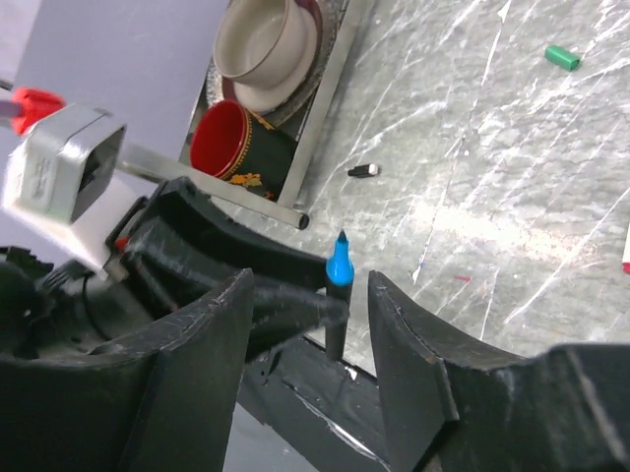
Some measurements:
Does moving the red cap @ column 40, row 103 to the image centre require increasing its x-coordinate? Yes
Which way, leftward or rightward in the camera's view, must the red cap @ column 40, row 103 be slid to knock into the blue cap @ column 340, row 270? Rightward
